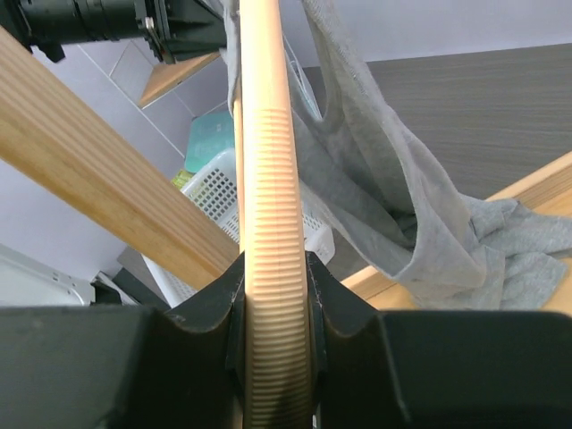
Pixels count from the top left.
(1) I'm trying to figure out how much farther back point (424, 137) is than point (257, 414). Any idea? Answer in centimetres.
Solution: Roughly 52.1 centimetres.
(2) I'm trying to figure out how much farther back point (156, 279) is than point (75, 172). Any idea? Answer in centimetres.
Solution: Roughly 43.9 centimetres.
(3) I'm trying to figure out how much farther back point (517, 96) is than point (294, 273). Any idea? Answer in centimetres.
Solution: Roughly 46.8 centimetres.
(4) Depth to point (270, 241), please. Answer in centimetres.
Solution: I'd say 9.9 centimetres.
